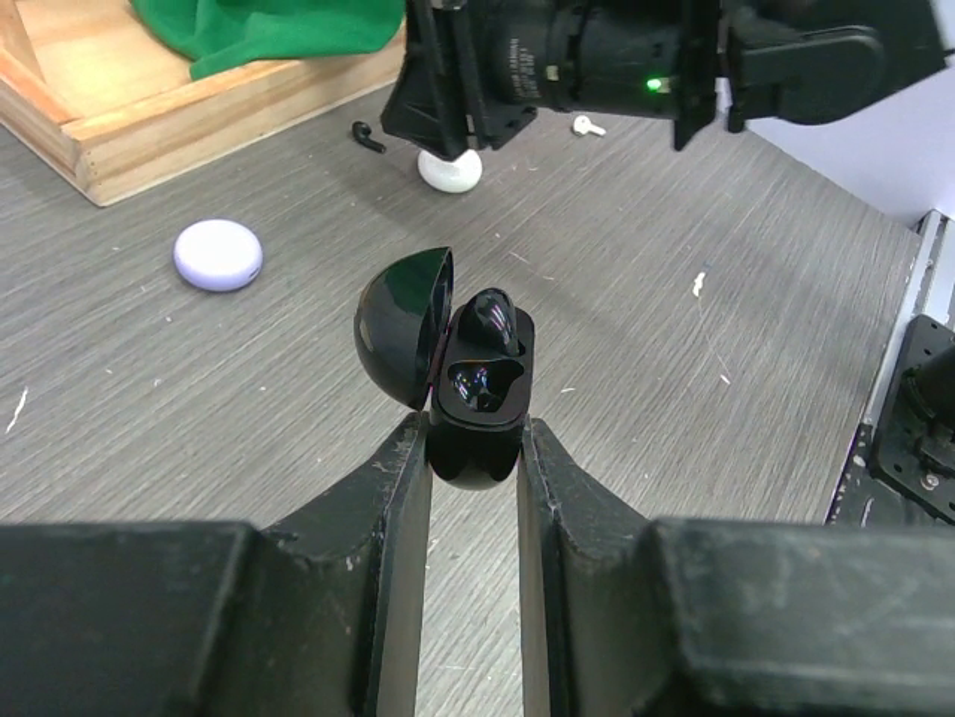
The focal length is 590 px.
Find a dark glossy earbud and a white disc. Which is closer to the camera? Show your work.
Dark glossy earbud: pixel (488, 317), depth ≈ 13.1 cm
White disc: pixel (217, 254), depth ≈ 34.0 cm
Depths: 13.1 < 34.0
Closer to the camera: dark glossy earbud
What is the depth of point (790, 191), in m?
0.582
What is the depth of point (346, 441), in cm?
31.5
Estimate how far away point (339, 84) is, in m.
0.462
